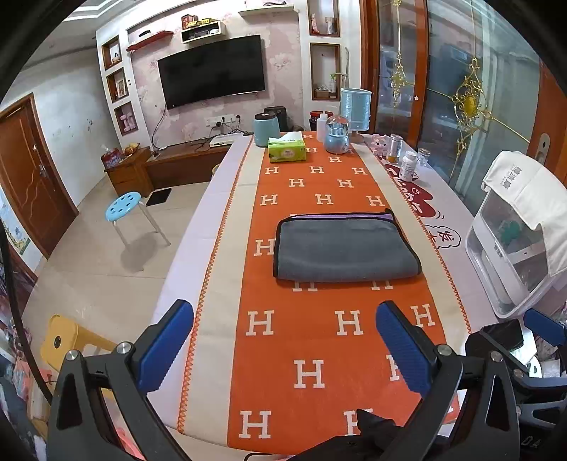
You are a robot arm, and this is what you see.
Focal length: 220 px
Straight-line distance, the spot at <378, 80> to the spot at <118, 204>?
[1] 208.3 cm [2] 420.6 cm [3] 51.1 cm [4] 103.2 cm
[1] 208.3 cm
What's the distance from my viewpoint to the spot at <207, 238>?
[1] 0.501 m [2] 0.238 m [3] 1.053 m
[1] 0.501 m
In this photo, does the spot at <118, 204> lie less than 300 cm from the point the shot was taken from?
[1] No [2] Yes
[2] Yes
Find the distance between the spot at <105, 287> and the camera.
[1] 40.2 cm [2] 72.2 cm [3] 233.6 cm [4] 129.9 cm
[4] 129.9 cm
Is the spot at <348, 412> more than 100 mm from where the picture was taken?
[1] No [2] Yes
[2] Yes
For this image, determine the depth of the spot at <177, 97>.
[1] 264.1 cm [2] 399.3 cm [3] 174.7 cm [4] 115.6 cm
[3] 174.7 cm
